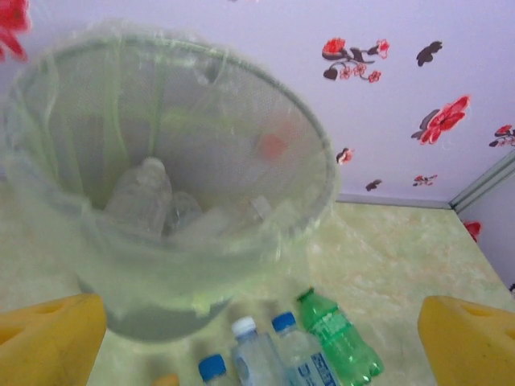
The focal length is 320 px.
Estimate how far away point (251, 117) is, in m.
0.387
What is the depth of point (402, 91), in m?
0.544
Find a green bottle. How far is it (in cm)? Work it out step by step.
Position in the image: (355, 359)
Endpoints: (322, 347), (353, 326)
Size in the image = √((353 − 322)² + (347 − 326)²) = 37 px
Actual size ≈ 5.2 cm
Depth = focal length × actual size ÷ size in the image = 320 × 5.2 ÷ 37 = 45.0 cm
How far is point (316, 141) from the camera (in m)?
0.317
